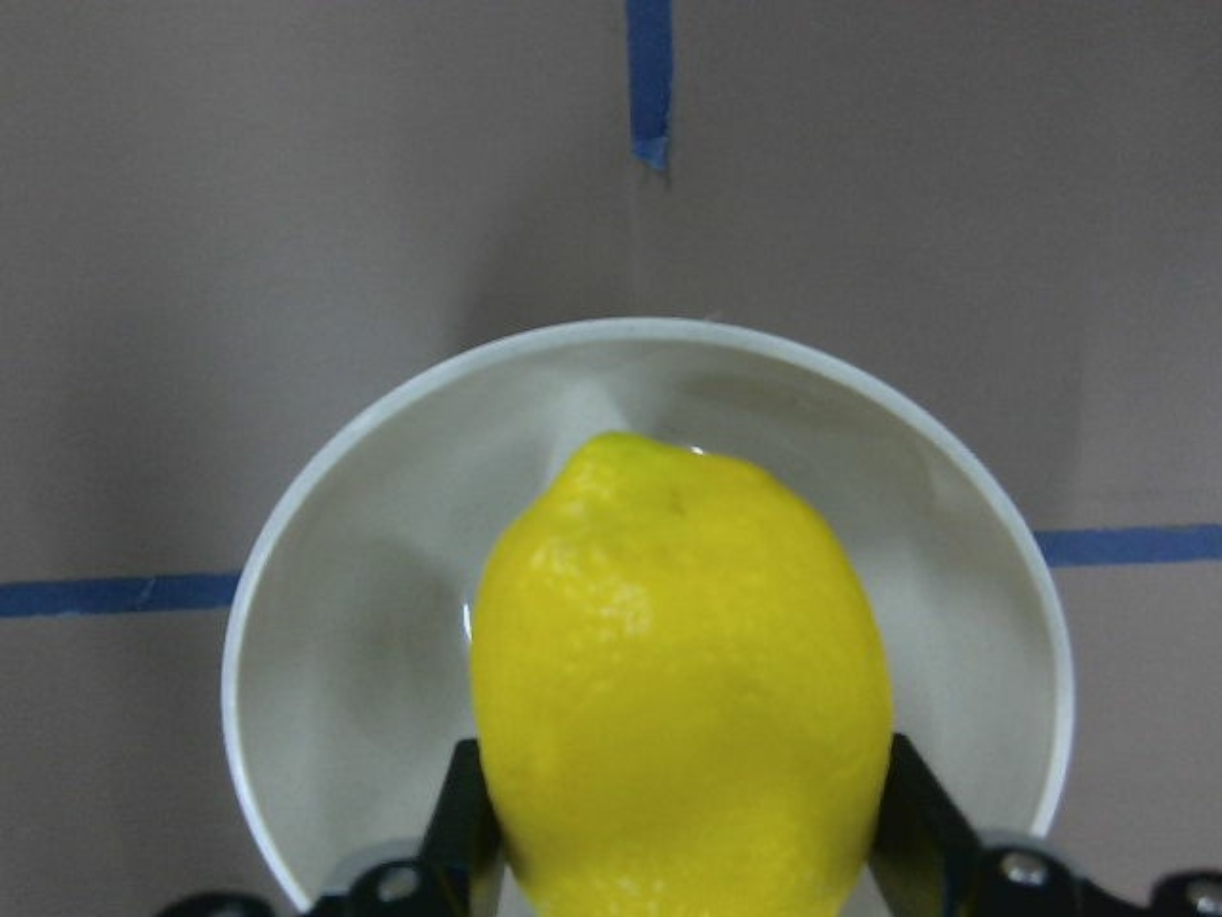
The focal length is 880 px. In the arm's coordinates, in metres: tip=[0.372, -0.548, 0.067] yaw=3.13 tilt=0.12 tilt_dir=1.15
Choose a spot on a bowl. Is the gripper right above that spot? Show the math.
Bowl: at (346, 702)
Going straight down, the gripper lands at: (675, 630)
Gap right in the image ≈ -0.071 m
Gap up in the image ≈ 0.002 m
Image right, in the arm's axes = (cos(yaw), sin(yaw)) = (cos(3.13), sin(3.13)) = (-1.000, 0.012)
Image up, in the arm's axes = (-sin(yaw), cos(yaw)) = (-0.012, -1.000)
Move = gap right × image right + gap up × image up = -0.071 × (-1.000, 0.012) + 0.002 × (-0.012, -1.000) = (0.071, -0.003) m
Goal = tip + move = (0.372, -0.548) + (0.071, -0.003) = (0.443, -0.551) m
Length of the move = √(0.071² + (-0.003)²) = 0.071 m
Lined up (within 0.02 m)? 0.071 ≥ 0.02, so no
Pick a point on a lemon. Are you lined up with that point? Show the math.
Lemon: at (680, 688)
Going straight down, the gripper lands at: (675, 630)
Gap right in the image ≈ -0.001 m
Gap up in the image ≈ 0.035 m (measured parallel to the ground, though from here the point appears below the landing spot)
Image right, in the arm's axes = (cos(yaw), sin(yaw)) = (cos(3.13), sin(3.13)) = (-1.000, 0.012)
Image up, in the arm's axes = (-sin(yaw), cos(yaw)) = (-0.012, -1.000)
Move = gap right × image right + gap up × image up = -0.001 × (-1.000, 0.012) + 0.035 × (-0.012, -1.000) = (0.001, -0.035) m
Goal = tip + move = (0.372, -0.548) + (0.001, -0.035) = (0.373, -0.583) m
Length of the move = √(0.001² + (-0.035)²) = 0.035 m
Lined up (within 0.02 m)? 0.035 ≥ 0.02, so no
